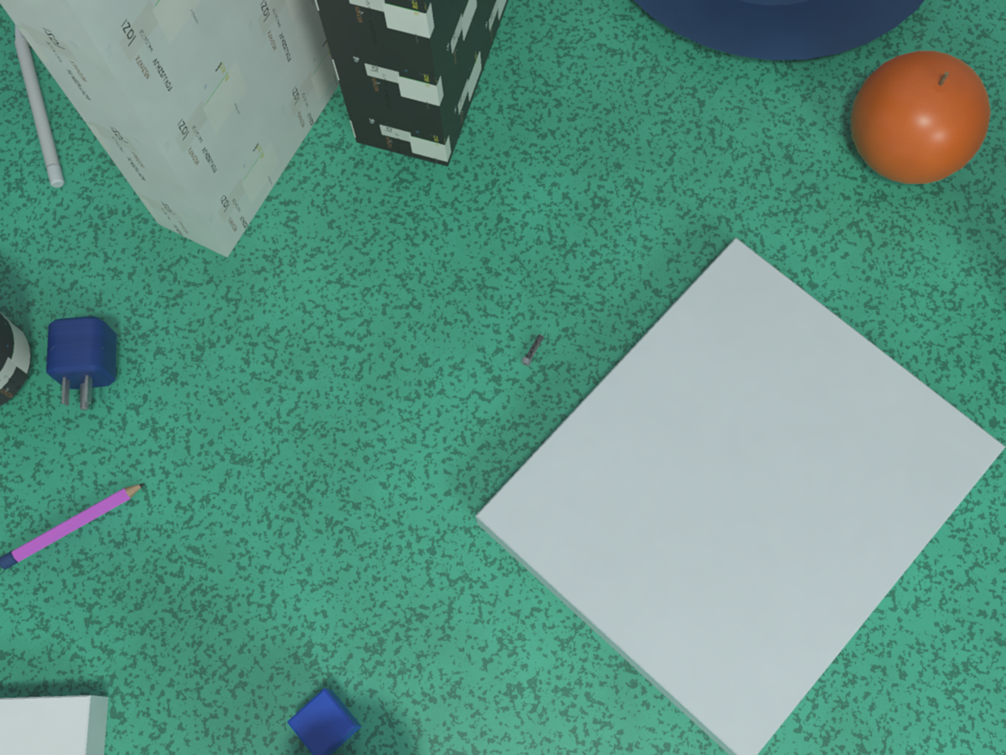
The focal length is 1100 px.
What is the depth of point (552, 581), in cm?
57.3
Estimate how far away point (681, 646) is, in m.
0.561
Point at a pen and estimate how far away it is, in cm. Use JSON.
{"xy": [38, 110], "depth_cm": 69.1}
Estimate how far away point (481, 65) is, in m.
0.692
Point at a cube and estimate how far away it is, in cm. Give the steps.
Position in the image: (324, 723)
Edges: (303, 742), (344, 706)
Size in the image = sqrt((344 - 303)^2 + (742 - 706)^2) = 55 px
Real size: about 2.7 cm
Distance from the camera = focal length * real size / size in the image = 1100 * 2.7 / 55 = 54.0 cm
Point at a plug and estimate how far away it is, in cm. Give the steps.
Position in the image: (81, 356)
Edges: (79, 408), (82, 316)
Size in the image = sqrt((82 - 79)^2 + (408 - 316)^2) = 92 px
Real size: about 5.3 cm
Distance from the camera = focal length * real size / size in the image = 1100 * 5.3 / 92 = 63.4 cm
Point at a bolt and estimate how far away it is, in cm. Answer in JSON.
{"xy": [531, 351], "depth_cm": 63.5}
